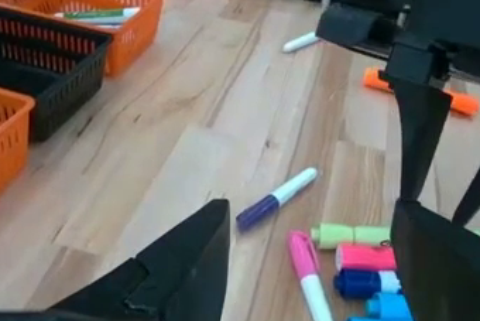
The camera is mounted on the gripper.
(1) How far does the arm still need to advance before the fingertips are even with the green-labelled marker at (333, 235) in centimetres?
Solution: 18.4
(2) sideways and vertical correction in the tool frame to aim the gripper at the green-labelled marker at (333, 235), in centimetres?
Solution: 3.2 right; 11.5 down
